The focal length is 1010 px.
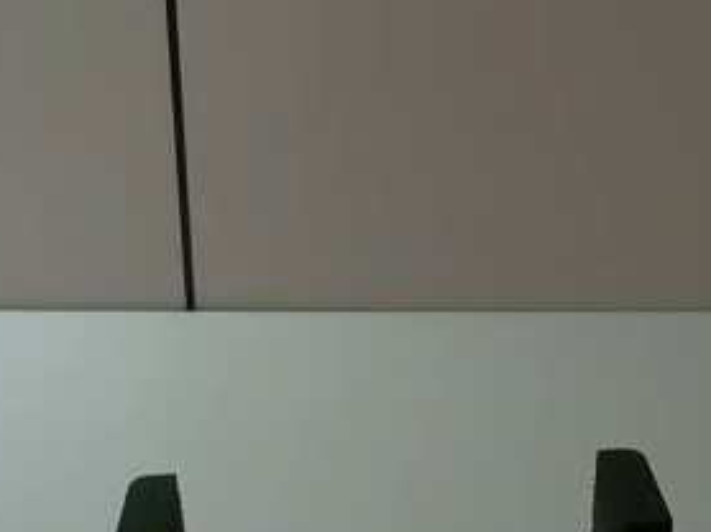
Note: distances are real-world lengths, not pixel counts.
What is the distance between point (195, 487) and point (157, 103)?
158 millimetres

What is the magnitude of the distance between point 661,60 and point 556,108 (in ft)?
0.154

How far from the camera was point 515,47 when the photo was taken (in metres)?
0.407

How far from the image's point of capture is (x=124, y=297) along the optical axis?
0.474 metres

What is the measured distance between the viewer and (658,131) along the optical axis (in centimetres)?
42.7

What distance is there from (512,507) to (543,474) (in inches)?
0.83

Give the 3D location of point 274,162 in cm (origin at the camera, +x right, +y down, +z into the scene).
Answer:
(-3.5, -4.5, 43.7)

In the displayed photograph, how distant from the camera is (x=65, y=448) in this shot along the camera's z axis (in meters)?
0.399

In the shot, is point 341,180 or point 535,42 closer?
point 535,42

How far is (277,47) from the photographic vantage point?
0.408 meters

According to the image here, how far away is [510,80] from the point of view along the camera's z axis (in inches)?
16.33

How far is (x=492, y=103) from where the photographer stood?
0.421 m

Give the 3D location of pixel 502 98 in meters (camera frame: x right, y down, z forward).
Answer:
(0.062, -0.071, 0.419)

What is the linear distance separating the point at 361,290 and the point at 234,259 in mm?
61

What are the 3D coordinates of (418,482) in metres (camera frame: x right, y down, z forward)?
(0.024, 0.081, 0.387)

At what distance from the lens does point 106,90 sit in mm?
419

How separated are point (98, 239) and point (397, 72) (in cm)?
15.7

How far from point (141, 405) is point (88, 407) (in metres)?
0.022

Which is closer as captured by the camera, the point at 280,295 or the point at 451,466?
the point at 451,466

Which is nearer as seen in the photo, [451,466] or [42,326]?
[451,466]

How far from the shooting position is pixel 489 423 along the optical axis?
1.350 ft
